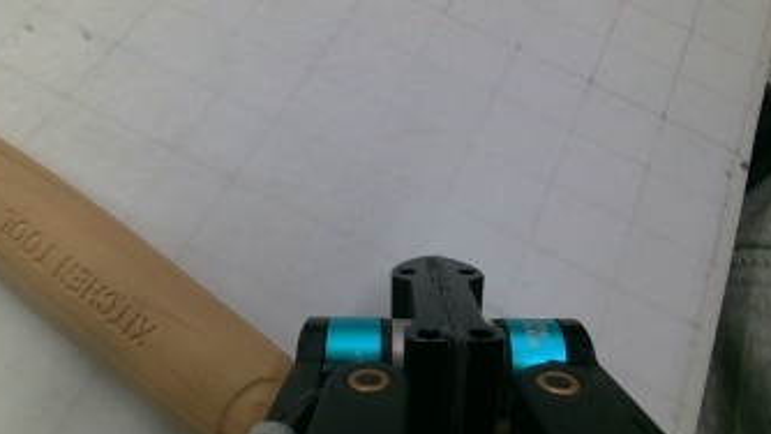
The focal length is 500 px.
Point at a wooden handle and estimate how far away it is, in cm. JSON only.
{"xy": [95, 280], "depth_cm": 8.4}
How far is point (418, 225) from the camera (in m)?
0.125
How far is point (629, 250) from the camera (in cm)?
13.1
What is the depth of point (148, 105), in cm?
12.8
